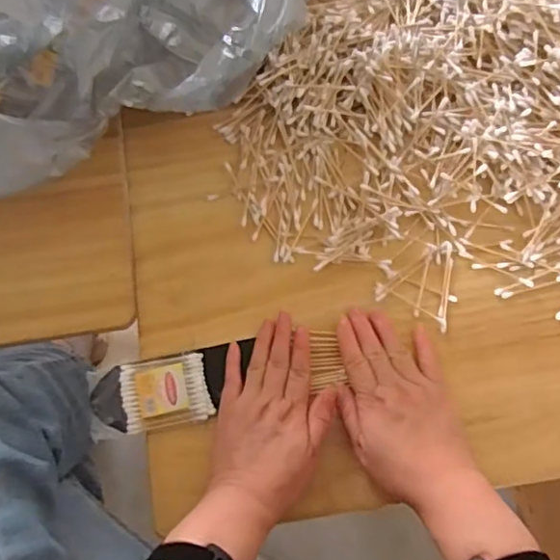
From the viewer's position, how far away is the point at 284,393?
496mm

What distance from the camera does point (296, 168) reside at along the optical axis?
56.0 centimetres

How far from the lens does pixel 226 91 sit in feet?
1.408

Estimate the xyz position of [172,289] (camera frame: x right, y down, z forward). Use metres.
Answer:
(-0.102, 0.007, 0.536)

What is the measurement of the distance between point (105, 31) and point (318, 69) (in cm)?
21.3

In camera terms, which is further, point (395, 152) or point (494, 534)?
point (395, 152)

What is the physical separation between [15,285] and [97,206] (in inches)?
4.01

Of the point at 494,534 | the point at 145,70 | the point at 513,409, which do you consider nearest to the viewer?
the point at 494,534

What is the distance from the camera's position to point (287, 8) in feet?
1.386

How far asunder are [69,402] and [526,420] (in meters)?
0.416

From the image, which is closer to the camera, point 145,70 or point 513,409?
point 145,70

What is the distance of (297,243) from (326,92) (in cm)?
15.4

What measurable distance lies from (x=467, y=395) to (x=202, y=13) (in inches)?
16.04

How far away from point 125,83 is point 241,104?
0.448 ft

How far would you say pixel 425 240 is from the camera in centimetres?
55.4

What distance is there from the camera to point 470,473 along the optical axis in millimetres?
450

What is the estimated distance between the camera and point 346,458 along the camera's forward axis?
52.3 cm

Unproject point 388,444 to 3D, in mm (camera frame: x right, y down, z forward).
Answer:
(87, 130, 474)

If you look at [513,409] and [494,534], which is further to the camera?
[513,409]

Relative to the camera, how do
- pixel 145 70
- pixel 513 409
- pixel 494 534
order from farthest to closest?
pixel 513 409
pixel 145 70
pixel 494 534

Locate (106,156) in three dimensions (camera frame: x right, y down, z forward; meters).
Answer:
(-0.166, -0.119, 0.536)

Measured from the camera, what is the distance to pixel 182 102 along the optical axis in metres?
0.451

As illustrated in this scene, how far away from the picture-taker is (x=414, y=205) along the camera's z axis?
553 millimetres
